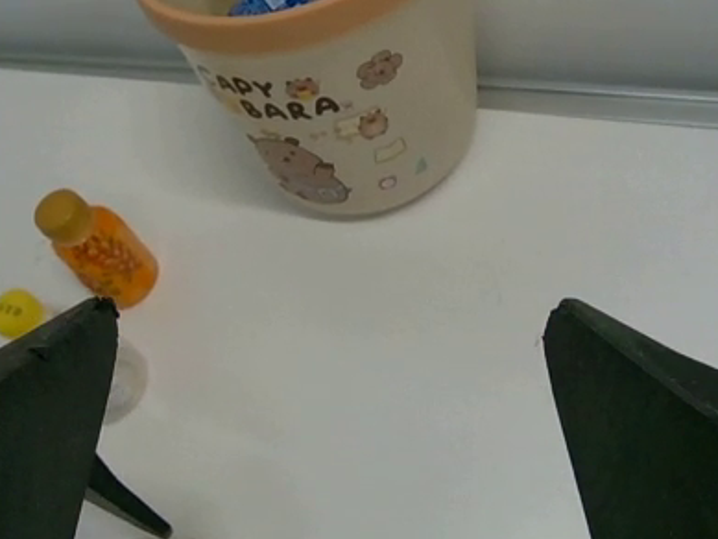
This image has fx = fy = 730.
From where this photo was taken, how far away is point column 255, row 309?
Measured from the camera, point column 255, row 309 is 23.9 inches away.
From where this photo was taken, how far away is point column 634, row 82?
Measured from the camera, point column 634, row 82 is 26.2 inches away.
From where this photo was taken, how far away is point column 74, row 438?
Measured from the camera, point column 74, row 438 is 4.9 inches away.
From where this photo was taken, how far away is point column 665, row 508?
Measured from the camera, point column 665, row 508 is 3.9 inches away.
